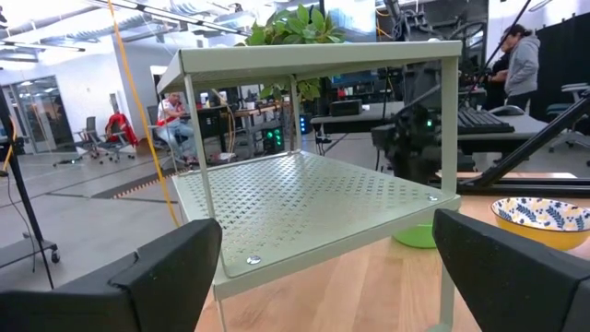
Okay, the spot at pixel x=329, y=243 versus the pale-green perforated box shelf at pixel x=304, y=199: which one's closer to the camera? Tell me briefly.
The spot at pixel x=329, y=243 is nearer the lens.
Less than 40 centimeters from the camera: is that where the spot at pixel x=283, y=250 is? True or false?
True.
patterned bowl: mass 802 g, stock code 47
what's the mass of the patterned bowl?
the patterned bowl has a mass of 802 g.
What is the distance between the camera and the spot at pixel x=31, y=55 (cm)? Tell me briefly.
That's 401 centimeters.
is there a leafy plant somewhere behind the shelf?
yes, there's a leafy green plant behind the shelf.
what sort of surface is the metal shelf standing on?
a light wooden tabletop
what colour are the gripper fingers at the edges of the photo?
the gripper fingers are black.
